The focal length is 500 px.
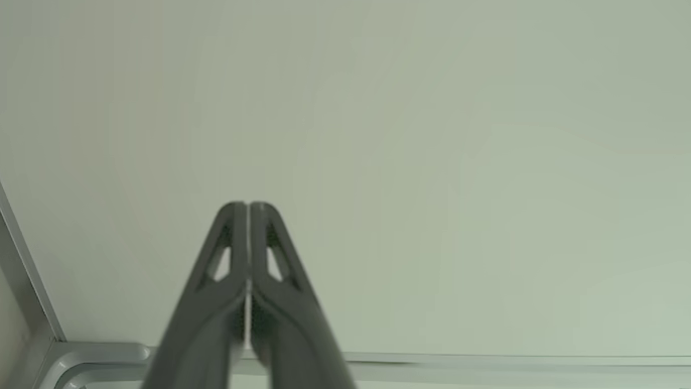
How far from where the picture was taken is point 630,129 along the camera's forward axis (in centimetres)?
62.0

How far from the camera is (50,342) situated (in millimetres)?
789

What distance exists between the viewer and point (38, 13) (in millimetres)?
470

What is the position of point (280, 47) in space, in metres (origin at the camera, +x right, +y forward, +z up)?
(-0.069, 0.528, 0.159)

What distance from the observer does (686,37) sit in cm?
56.4

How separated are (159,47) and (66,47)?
0.350 ft

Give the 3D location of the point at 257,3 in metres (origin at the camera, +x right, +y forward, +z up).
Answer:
(-0.089, 0.499, 0.198)

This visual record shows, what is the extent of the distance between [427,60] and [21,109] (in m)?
0.478

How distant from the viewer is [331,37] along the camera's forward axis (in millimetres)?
529

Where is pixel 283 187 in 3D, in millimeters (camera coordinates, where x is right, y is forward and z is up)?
(-79, 636, 9)

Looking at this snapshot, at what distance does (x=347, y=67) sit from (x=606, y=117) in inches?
11.49

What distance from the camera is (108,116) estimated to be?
54.9 centimetres

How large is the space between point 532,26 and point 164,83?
39.0 centimetres

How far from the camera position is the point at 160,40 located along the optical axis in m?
0.507

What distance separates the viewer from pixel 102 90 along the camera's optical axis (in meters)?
0.530

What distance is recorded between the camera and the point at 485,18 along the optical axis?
53.4 centimetres

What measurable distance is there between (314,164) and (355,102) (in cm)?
9.4
